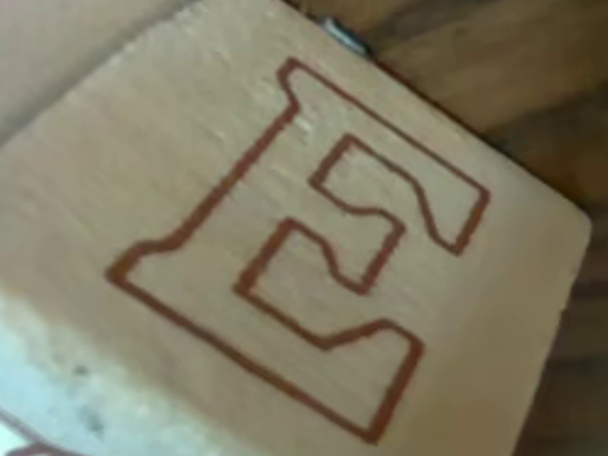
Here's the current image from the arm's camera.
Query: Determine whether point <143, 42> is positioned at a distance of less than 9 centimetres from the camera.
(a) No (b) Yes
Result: (b)
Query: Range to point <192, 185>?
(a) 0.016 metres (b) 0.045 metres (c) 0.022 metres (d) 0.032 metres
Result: (b)
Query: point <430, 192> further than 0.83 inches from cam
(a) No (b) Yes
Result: (b)
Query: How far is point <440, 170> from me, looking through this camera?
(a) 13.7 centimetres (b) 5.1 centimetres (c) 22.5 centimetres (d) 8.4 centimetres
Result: (b)
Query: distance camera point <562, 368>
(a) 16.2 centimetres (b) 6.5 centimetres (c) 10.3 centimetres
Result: (b)
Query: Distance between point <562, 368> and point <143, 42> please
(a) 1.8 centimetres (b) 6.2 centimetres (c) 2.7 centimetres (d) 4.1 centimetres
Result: (d)
